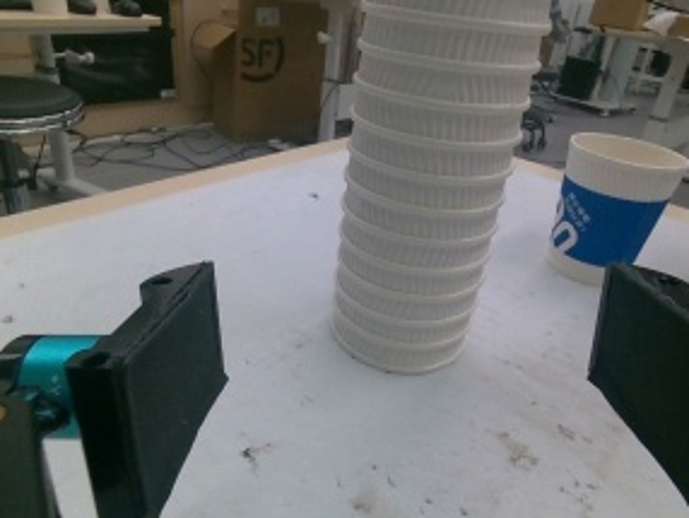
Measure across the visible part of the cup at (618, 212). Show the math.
Real size ≈ 6.3 cm
Edges: (560, 201), (657, 220)
Size in pixels = √((657 − 560)² + (220 − 201)²) = 99 px
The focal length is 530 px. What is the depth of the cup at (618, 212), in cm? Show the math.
Distance from the camera = focal length × real size ÷ size in pixels = 530 × 6.3 ÷ 99 = 33.7 cm
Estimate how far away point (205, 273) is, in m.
0.097
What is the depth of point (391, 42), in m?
0.203
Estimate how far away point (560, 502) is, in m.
0.212
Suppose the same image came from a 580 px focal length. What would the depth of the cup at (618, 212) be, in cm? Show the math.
Distance from the camera = focal length × real size ÷ size in pixels = 580 × 6.3 ÷ 99 = 36.9 cm
